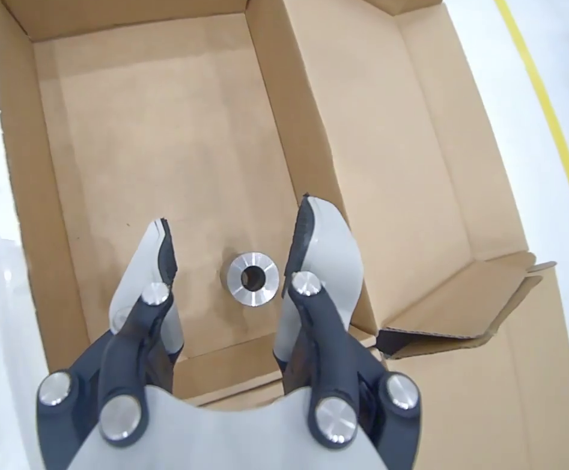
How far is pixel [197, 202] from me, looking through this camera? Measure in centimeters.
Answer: 24.6 cm
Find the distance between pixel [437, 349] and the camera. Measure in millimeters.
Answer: 200 mm
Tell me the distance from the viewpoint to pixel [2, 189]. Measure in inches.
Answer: 7.9 in
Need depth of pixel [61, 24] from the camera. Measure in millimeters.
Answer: 206 mm
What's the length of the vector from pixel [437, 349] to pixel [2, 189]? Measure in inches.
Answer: 13.8 in
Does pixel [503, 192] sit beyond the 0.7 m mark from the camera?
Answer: no
